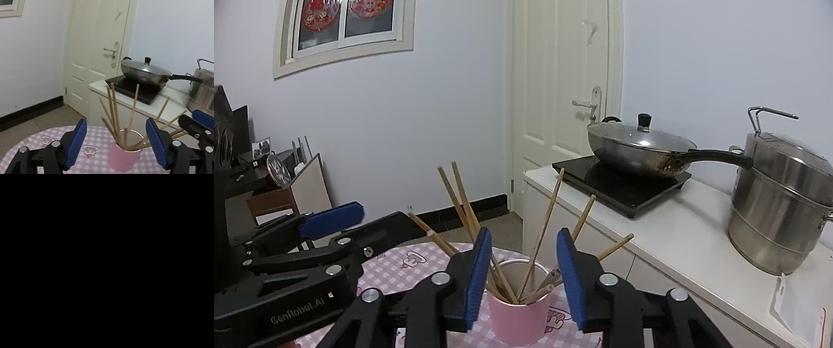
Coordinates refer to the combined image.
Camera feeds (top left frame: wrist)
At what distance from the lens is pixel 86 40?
1286 millimetres

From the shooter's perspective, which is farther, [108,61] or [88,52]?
[88,52]

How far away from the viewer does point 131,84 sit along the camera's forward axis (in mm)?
667

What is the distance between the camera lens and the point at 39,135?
353mm

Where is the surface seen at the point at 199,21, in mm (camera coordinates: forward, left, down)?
(573, -664, -489)

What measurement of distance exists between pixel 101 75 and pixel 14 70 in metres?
1.07

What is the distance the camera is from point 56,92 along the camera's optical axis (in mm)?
1732

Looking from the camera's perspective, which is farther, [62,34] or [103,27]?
[62,34]

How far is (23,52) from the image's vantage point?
112.9cm

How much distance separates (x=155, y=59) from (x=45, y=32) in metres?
1.32

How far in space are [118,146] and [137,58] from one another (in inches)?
33.33

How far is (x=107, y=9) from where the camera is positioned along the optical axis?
3.362 ft

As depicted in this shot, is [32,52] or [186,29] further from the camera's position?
[32,52]

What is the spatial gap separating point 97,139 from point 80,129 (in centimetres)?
32.7

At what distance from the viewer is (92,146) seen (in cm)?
36.1

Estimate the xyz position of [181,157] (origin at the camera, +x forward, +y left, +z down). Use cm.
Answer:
(5.8, -4.9, 4.8)

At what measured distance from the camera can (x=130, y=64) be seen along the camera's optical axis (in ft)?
2.34

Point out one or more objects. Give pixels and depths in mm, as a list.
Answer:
- pink cup (123, 159): 253 mm
